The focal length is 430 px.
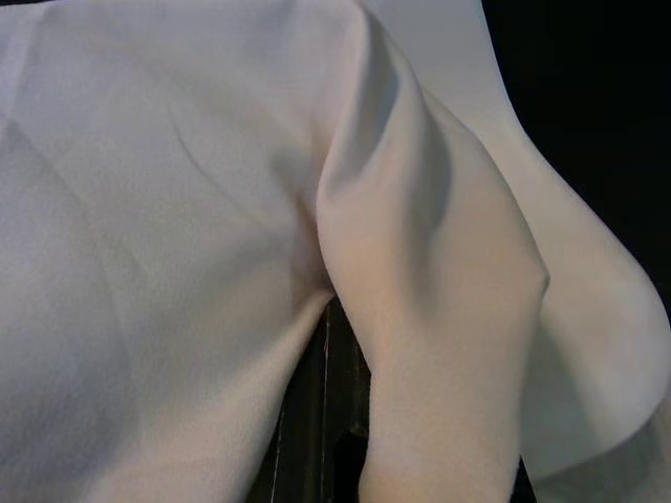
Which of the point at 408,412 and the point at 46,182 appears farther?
the point at 46,182

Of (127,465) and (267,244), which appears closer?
(127,465)

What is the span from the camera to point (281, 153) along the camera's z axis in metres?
0.110

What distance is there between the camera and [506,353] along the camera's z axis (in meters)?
0.071

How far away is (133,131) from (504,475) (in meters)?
0.105

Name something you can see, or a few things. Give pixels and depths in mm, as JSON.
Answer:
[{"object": "pillow", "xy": [190, 232], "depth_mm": 90}]

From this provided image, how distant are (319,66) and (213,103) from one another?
0.033 m

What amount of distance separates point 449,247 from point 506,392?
0.034m

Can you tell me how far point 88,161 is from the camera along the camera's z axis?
9.6cm

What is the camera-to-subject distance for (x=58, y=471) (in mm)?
69

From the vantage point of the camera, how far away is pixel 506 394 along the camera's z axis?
66mm

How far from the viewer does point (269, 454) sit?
0.222ft

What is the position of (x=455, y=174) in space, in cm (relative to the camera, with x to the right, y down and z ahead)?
(3.2, -1.9, 11.3)

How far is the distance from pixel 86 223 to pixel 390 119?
78mm

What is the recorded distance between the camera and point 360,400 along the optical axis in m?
0.067

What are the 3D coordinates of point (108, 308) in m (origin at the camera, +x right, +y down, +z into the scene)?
(-0.041, 0.011, 0.076)

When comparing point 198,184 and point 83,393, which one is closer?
point 83,393

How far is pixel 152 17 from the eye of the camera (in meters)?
0.132
